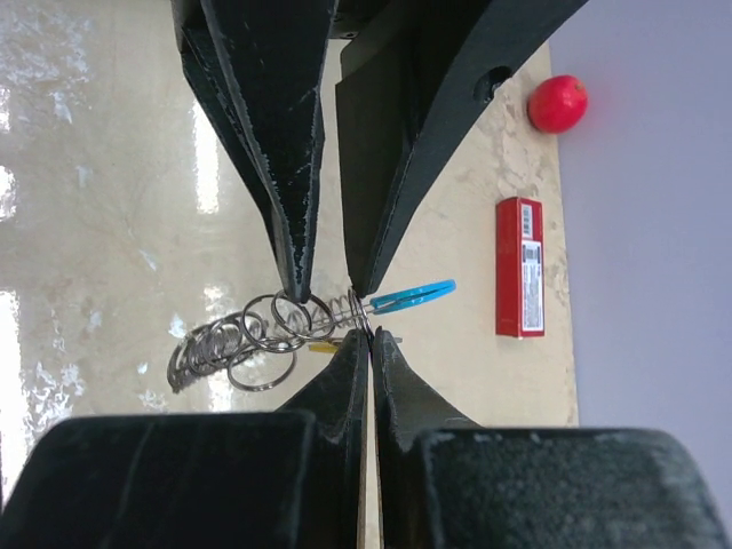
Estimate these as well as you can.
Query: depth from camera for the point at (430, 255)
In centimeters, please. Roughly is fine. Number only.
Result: 58
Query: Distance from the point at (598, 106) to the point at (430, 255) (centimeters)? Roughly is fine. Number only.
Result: 34
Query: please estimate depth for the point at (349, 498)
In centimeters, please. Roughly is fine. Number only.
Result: 6
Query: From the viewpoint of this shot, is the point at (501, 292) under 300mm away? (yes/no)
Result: no
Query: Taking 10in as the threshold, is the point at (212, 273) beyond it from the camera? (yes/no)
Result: yes
